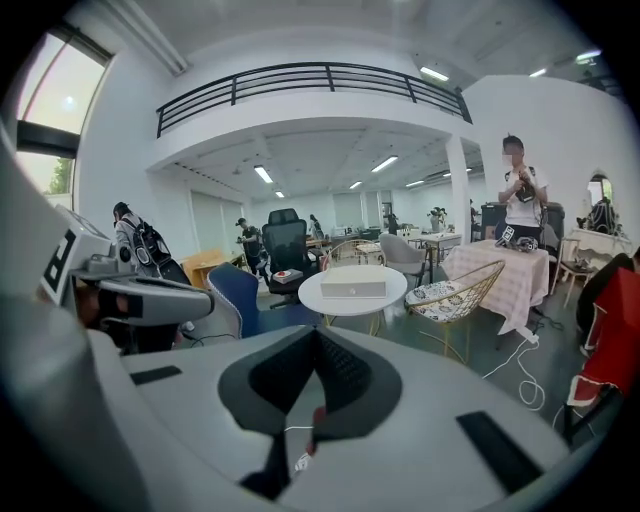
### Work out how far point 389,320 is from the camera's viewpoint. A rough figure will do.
1.3 metres

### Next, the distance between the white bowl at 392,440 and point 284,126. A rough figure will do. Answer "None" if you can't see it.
None

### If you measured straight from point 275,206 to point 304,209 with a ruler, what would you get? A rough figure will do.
1.1 metres

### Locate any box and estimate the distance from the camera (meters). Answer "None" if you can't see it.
352,289, 0.5 metres

